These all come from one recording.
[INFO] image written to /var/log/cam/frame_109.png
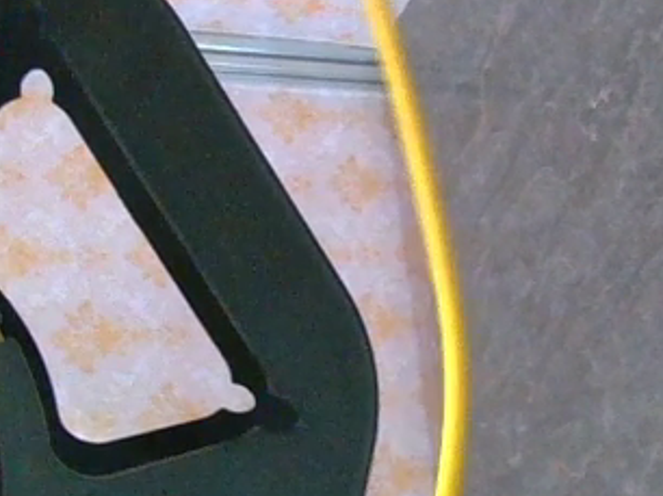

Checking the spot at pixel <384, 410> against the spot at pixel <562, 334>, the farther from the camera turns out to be the spot at pixel <384, 410>.
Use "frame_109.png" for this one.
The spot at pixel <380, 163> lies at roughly 86.4 centimetres from the camera.
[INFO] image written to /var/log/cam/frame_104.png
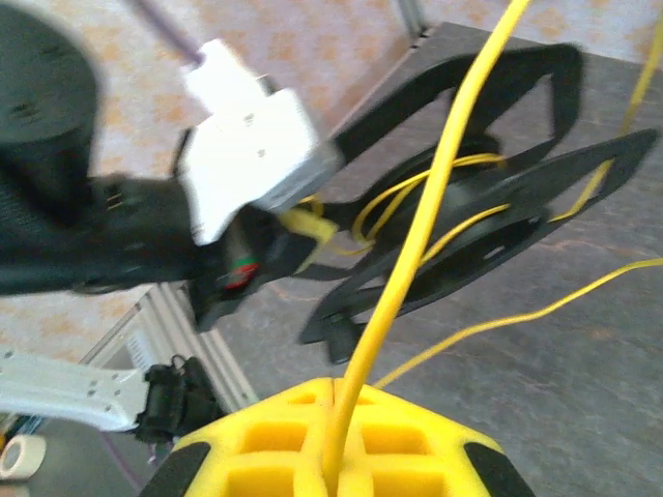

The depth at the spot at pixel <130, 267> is 19.0 centimetres.
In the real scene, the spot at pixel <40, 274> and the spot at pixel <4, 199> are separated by 4.9 centimetres, point to point.
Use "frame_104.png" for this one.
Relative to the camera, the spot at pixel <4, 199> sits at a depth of 12.7 centimetres.
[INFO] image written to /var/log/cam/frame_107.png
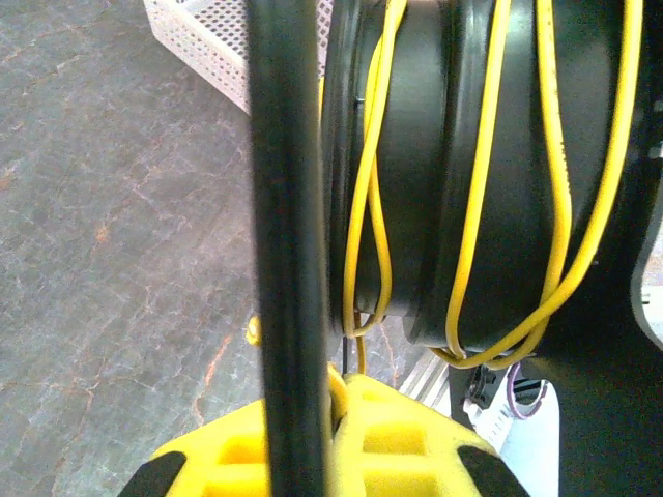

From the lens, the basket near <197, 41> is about 49.2 centimetres away.
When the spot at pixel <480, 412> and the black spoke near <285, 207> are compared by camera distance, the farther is the spot at pixel <480, 412>.
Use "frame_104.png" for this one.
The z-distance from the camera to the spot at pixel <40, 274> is 16.5 centimetres.
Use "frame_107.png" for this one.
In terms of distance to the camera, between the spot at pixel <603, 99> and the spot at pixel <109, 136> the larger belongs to the spot at pixel <109, 136>.
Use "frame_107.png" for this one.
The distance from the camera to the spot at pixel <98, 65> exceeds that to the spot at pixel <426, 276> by 37.7 centimetres.
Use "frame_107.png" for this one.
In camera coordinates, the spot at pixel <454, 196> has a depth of 9.7 centimetres.
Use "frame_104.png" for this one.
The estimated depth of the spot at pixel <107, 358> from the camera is 77.2 centimetres.
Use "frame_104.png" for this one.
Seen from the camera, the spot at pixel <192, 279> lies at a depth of 22.3 centimetres.
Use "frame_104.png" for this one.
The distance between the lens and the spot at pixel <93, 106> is 12.3 centimetres.
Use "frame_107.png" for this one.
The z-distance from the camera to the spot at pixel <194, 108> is 51.8 centimetres.
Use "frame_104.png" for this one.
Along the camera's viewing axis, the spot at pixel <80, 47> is 12.7 centimetres out.
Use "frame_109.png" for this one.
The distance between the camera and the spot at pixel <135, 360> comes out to 74.5 centimetres.
